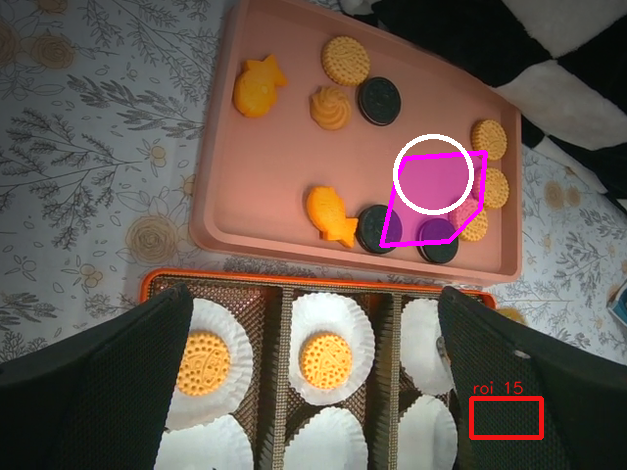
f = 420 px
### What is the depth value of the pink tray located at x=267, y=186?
I'd say 36.4 cm.

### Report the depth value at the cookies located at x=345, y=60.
Approximately 39.8 cm.

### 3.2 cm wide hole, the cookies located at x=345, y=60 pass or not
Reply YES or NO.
NO

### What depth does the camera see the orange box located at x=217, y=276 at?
Roughly 29.4 cm from the viewpoint.

